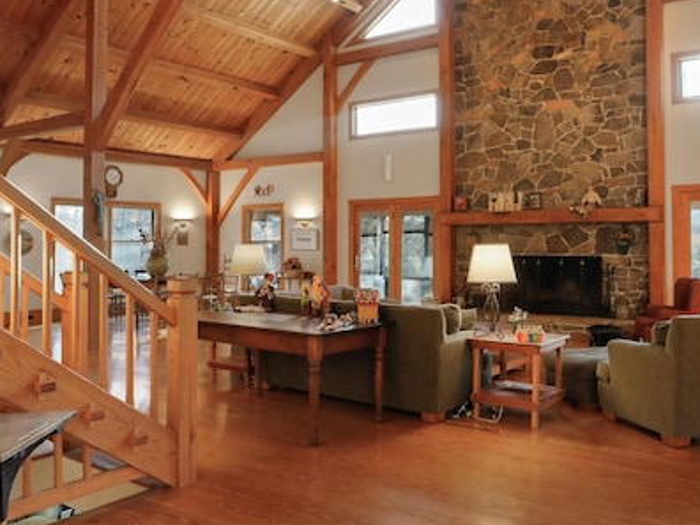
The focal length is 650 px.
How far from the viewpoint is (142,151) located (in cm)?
1105

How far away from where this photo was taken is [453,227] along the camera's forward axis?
9.24m

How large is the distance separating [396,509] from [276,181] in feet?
28.6

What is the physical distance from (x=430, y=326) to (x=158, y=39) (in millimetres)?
4648

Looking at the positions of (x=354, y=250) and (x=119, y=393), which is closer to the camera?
(x=119, y=393)

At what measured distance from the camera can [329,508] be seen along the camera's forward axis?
3159 mm

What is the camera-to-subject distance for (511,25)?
8.59 m

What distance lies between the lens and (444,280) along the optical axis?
9.28m

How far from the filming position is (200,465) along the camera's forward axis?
3.78 meters

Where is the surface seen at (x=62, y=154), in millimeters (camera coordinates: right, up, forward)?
(-4405, 1674, 10146)

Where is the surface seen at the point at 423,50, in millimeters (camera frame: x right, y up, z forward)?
(1111, 3190, 9546)

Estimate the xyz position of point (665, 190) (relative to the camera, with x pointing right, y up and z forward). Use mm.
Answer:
(3797, 873, 7571)

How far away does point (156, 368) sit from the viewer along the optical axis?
340 centimetres

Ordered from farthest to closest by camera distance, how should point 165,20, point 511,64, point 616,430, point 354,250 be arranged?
point 354,250
point 511,64
point 165,20
point 616,430

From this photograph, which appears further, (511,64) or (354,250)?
(354,250)

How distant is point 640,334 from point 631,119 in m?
2.67

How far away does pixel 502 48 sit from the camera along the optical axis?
8693 millimetres

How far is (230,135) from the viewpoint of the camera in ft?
37.9

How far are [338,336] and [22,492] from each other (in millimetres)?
1929

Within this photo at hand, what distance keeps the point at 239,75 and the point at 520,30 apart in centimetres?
455

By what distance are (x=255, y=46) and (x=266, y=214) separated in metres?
2.91

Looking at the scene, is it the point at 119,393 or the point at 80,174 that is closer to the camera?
the point at 119,393

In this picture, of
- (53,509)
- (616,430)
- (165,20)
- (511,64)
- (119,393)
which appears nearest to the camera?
(53,509)
